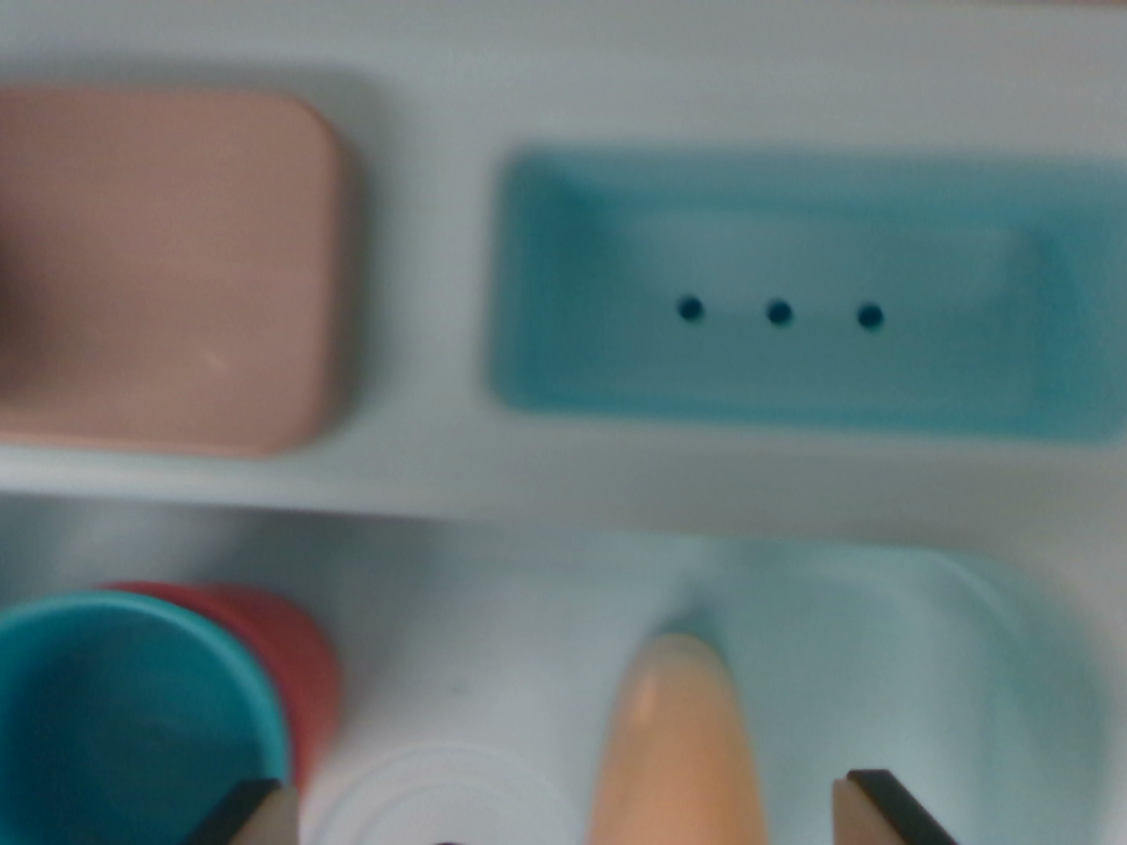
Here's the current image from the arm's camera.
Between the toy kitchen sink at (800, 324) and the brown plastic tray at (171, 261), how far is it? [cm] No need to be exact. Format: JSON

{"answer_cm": 11}

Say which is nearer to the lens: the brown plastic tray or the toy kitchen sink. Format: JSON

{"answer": "brown plastic tray"}

